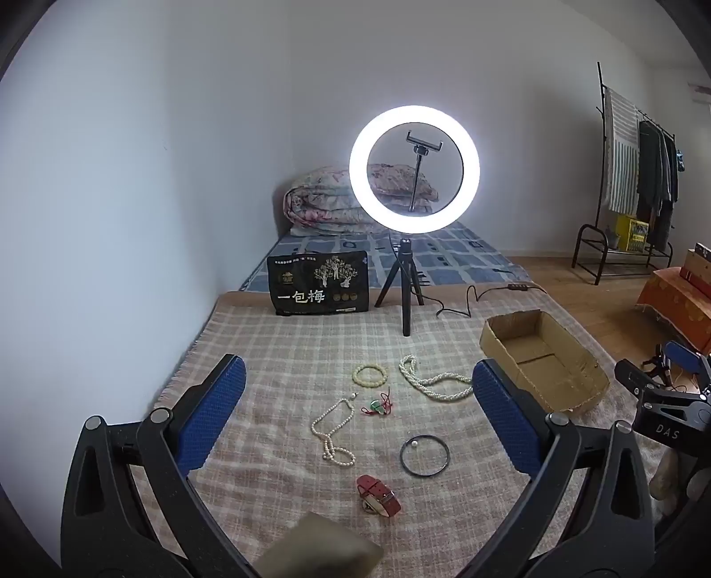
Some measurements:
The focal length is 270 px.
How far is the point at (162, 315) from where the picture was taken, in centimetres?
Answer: 43.7 cm.
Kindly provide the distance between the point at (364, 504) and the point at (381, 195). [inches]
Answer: 46.4 in.
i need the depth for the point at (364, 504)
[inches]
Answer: 9.9 in.
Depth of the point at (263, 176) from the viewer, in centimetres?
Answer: 104.9 cm.
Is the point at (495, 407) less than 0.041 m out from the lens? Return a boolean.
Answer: False
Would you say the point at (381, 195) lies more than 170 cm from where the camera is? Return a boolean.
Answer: False
